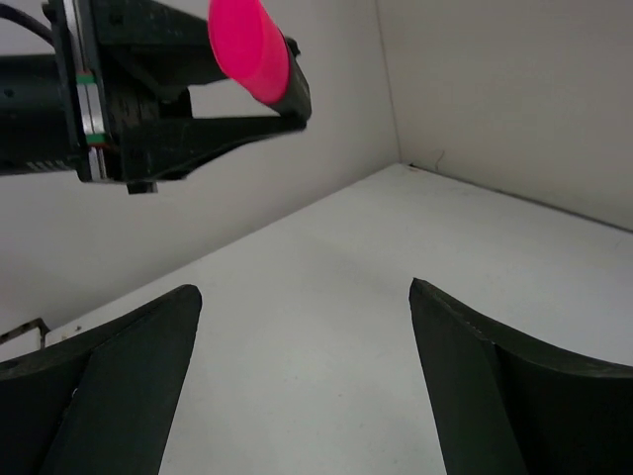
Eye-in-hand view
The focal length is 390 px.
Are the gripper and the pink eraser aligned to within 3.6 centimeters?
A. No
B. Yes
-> A
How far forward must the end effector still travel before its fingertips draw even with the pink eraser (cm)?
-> 3 centimeters
